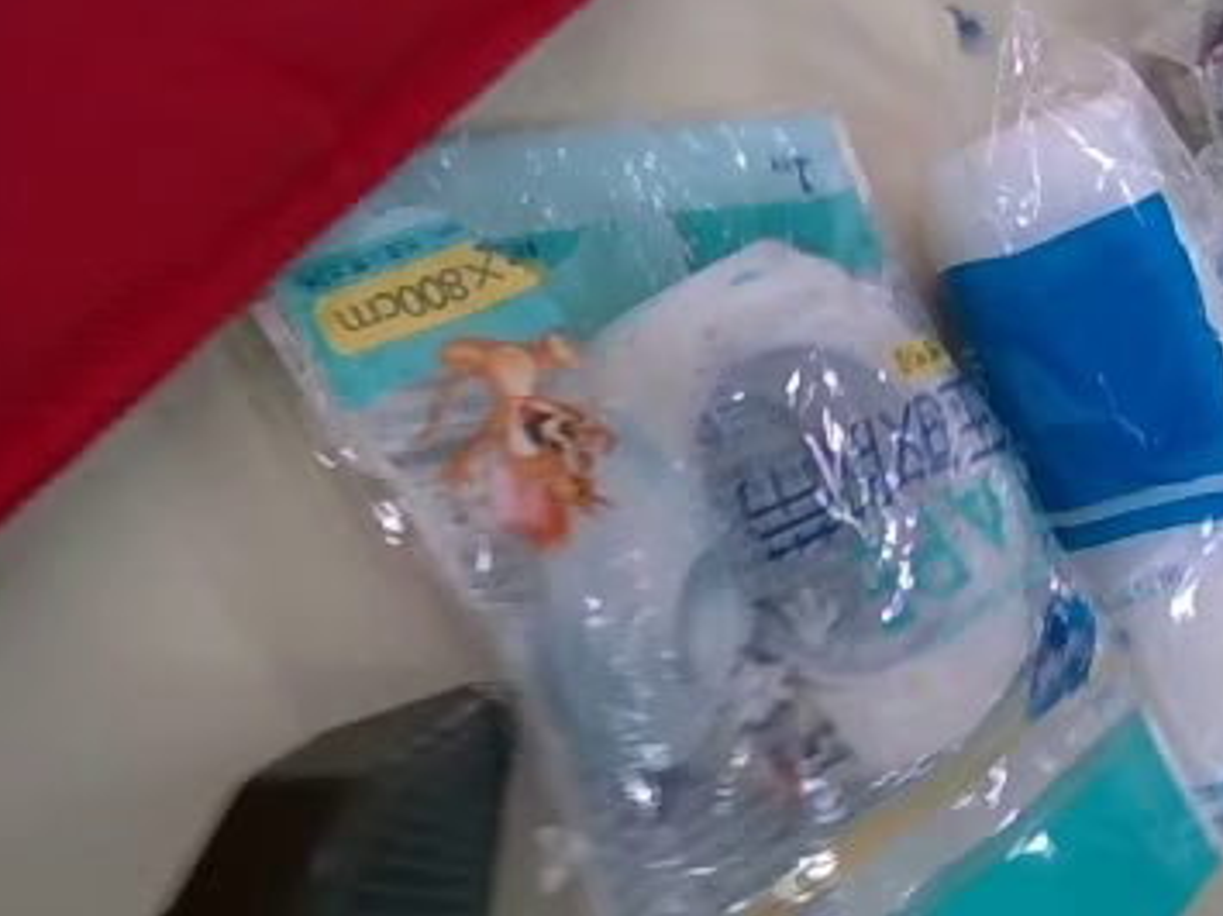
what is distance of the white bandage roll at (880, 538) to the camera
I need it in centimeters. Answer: Approximately 12.8 cm
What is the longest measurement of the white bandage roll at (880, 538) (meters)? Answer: Approximately 0.050 m
